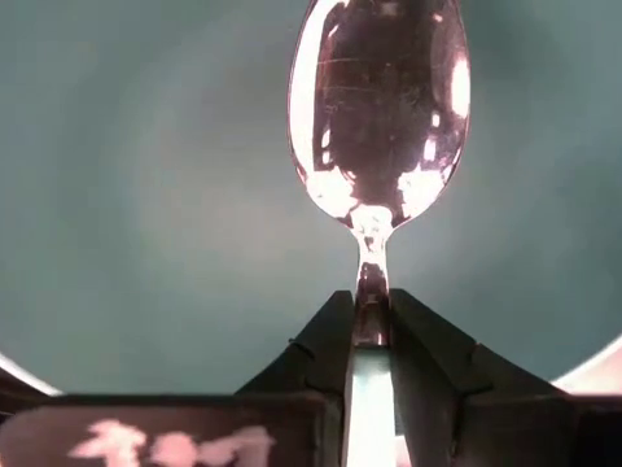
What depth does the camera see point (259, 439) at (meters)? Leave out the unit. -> 0.036
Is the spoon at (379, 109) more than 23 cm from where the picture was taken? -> no
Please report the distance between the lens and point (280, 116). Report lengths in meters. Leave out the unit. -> 0.159
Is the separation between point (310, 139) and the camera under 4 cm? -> no
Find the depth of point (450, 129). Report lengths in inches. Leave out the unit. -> 3.7
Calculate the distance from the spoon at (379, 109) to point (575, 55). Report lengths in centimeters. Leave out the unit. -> 8.3
